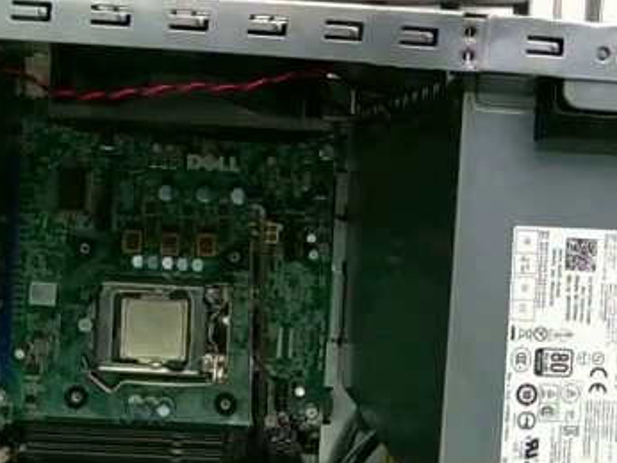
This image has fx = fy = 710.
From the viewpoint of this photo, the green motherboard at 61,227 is 341 mm away.
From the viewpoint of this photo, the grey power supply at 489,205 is 227 mm away.
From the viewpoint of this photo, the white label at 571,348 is 234 mm away.
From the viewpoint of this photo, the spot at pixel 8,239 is 322 mm away.
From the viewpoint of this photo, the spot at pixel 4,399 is 341 mm away.
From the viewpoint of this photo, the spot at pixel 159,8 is 190 mm away.
